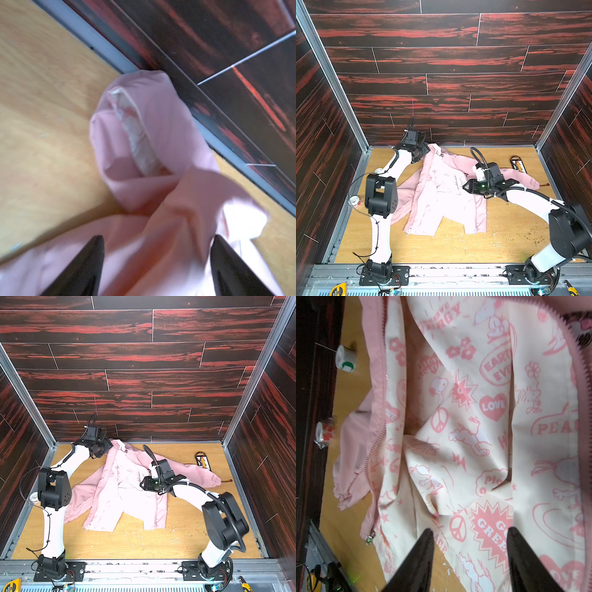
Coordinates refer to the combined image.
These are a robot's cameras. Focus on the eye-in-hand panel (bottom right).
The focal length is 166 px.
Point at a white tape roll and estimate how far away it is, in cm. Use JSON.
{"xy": [345, 359], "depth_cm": 40.4}
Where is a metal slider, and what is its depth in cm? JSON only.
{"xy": [370, 538], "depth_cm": 33.2}
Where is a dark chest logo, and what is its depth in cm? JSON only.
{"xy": [585, 324], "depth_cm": 14.6}
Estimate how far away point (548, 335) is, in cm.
15.0
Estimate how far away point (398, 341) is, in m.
0.200
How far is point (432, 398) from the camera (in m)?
0.247
